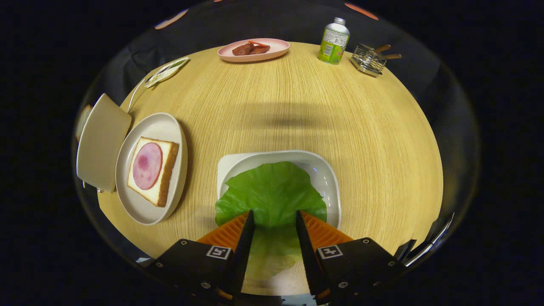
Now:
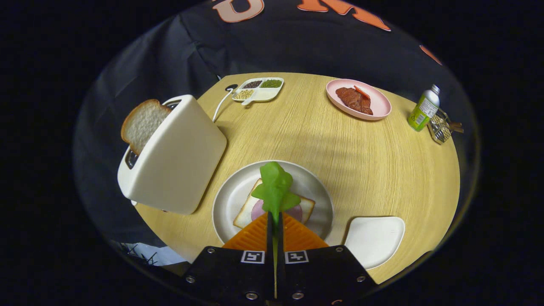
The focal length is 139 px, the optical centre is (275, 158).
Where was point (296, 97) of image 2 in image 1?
[192, 66]
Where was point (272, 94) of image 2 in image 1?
[173, 71]
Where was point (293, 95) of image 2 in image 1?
[192, 66]
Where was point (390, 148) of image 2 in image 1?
[284, 76]
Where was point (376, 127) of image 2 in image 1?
[268, 65]
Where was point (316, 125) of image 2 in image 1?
[199, 79]
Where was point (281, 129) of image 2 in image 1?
[170, 94]
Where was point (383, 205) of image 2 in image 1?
[272, 133]
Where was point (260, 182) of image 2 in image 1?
[140, 139]
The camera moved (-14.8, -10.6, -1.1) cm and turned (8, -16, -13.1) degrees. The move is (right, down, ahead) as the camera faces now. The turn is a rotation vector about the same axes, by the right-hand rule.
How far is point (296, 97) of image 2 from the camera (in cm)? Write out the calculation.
Same point in image 1: (192, 66)
Lens distortion: too large to triangulate
Estimated depth ~ 37.0 cm
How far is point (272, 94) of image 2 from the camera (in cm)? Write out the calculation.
Same point in image 1: (173, 71)
Lens distortion: too large to triangulate
Estimated depth ~ 37.8 cm
